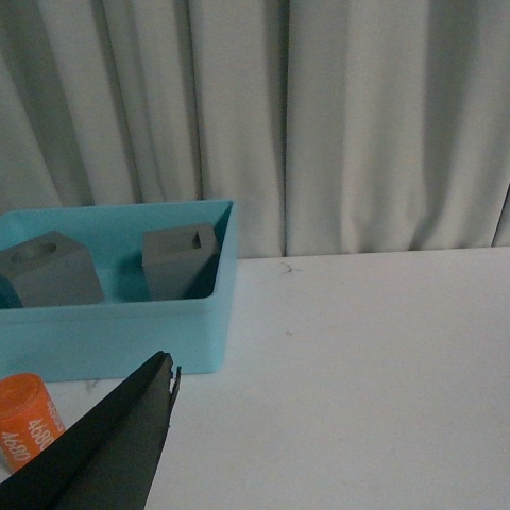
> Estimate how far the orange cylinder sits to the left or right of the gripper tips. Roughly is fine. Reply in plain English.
22 centimetres left, approximately.
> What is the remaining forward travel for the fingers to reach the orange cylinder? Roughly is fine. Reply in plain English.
14 centimetres in the pointing direction.
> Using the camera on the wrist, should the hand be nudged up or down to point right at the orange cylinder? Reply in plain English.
Shift down.
